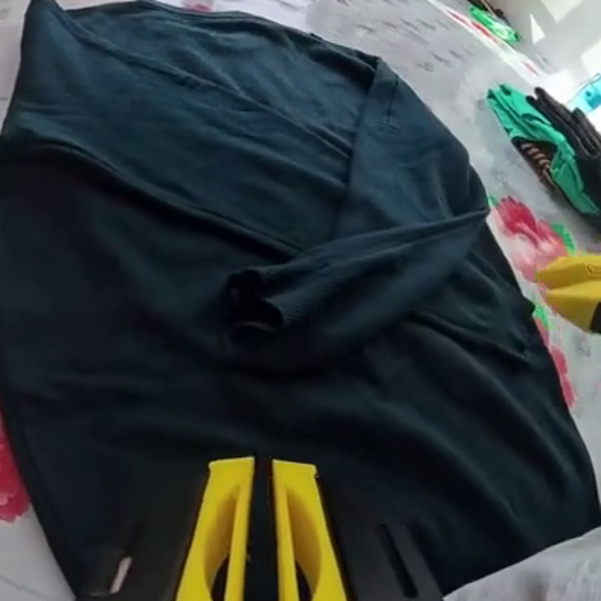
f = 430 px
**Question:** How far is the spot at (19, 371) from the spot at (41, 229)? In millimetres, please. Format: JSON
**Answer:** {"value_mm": 97}

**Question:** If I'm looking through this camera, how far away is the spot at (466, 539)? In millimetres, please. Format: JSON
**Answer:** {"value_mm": 266}

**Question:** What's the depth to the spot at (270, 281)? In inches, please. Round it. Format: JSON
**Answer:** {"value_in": 12}

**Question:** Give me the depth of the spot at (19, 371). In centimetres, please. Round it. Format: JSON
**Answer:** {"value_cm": 20}

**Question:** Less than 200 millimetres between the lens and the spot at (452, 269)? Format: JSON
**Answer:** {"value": false}

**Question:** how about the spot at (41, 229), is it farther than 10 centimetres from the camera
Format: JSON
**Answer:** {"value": true}

